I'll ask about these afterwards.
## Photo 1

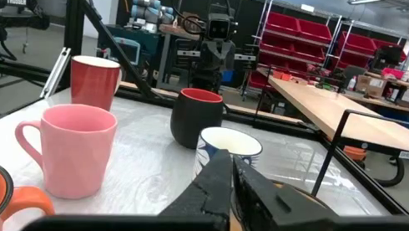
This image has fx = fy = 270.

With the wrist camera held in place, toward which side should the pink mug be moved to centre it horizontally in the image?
Right.
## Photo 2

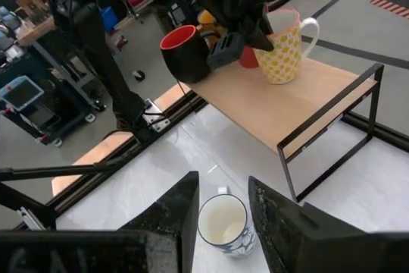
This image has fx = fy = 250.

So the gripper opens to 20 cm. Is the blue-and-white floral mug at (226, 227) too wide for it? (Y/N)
N.
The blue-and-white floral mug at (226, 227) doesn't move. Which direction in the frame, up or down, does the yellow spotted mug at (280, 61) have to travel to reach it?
Down.
